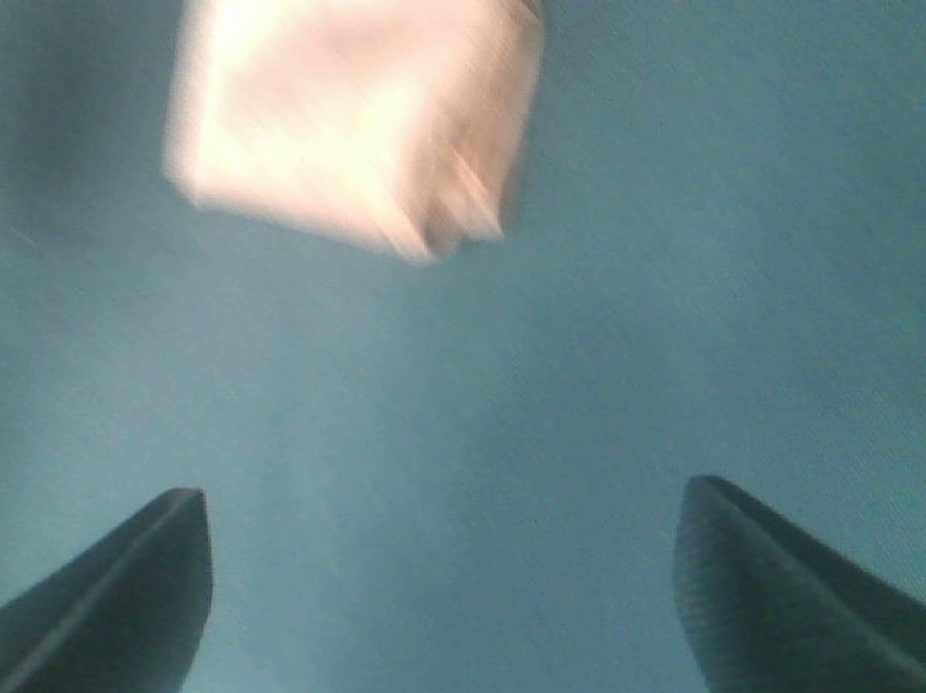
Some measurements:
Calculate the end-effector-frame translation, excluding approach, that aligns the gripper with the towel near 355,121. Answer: Left: 35 mm / up: 37 mm.
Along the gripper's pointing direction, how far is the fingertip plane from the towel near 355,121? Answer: 307 mm.
